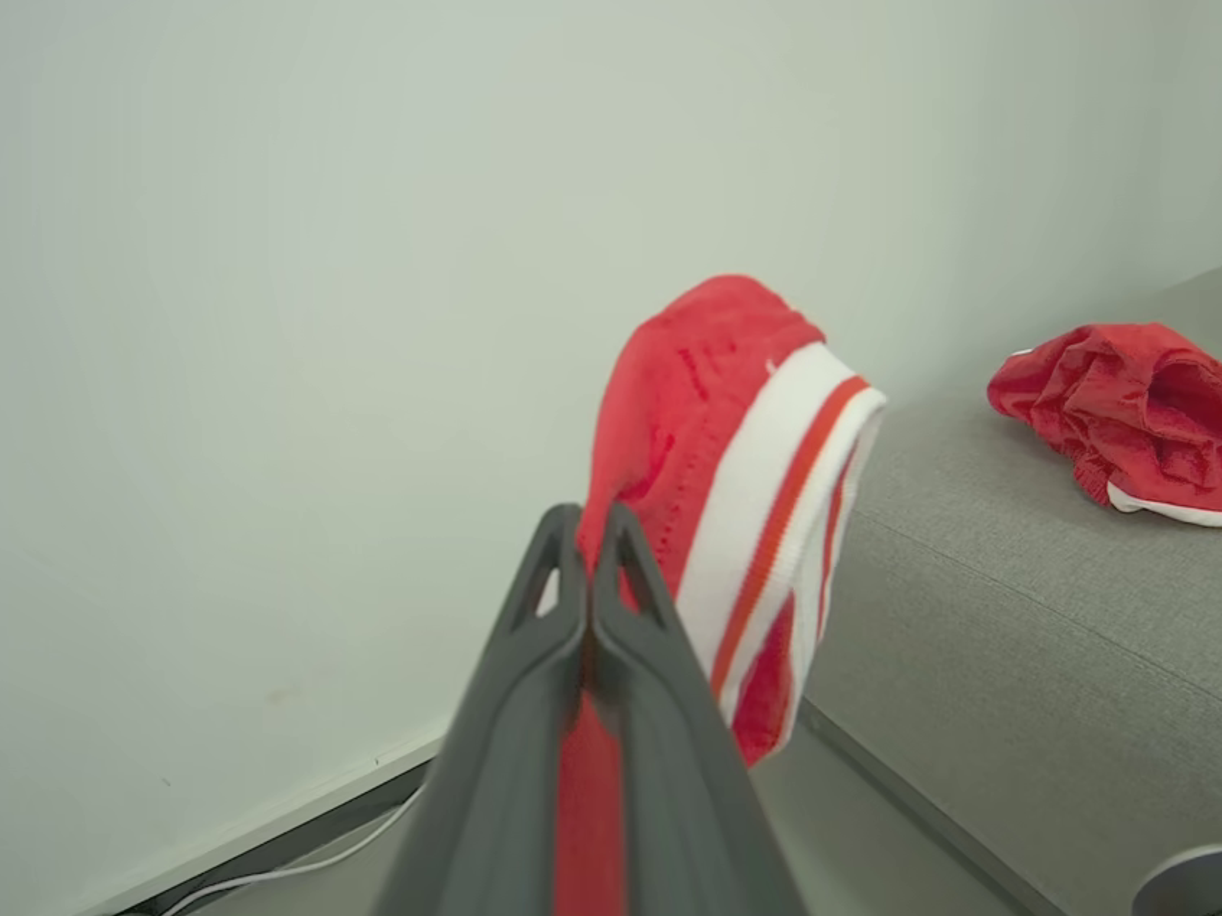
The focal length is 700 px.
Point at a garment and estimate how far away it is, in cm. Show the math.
Location: (1156, 417)
Edges: (1114, 507), (1158, 325)
Span in pixels = sqrt((1158 - 1114)^2 + (507 - 325)^2) = 187 px
True span ≈ 11.6 cm
Depth = focal length * true span / span in pixels = 700 * 11.6 / 187 = 43.4 cm
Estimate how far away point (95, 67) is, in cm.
39.8
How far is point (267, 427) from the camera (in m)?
0.533
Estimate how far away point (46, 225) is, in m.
0.418
